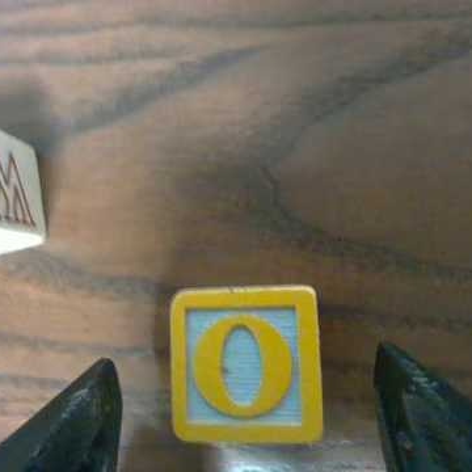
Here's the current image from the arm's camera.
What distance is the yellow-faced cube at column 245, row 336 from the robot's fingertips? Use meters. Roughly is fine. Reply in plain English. From the fingertips, the distance to the yellow-faced cube at column 245, row 336 comes to 0.02 meters.
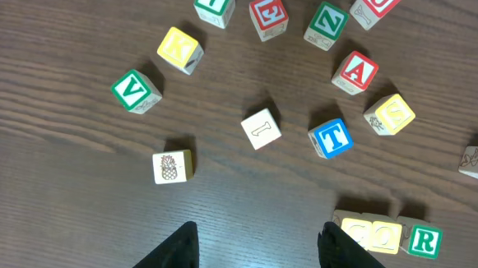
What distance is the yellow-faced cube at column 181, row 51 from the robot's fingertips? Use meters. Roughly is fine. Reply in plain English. From the fingertips, the distance to the yellow-faced cube at column 181, row 51 comes to 0.21 meters.
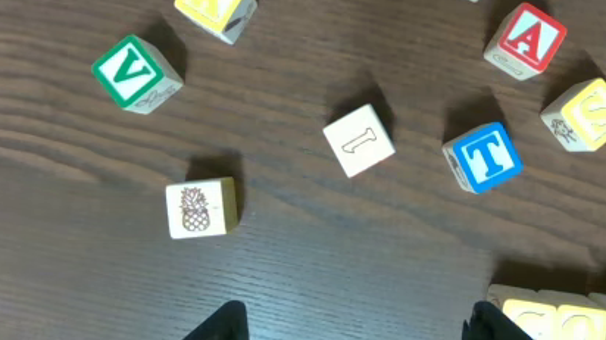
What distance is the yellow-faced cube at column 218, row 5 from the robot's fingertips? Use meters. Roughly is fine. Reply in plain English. From the fingertips, the distance to the yellow-faced cube at column 218, row 5 comes to 0.21 meters.
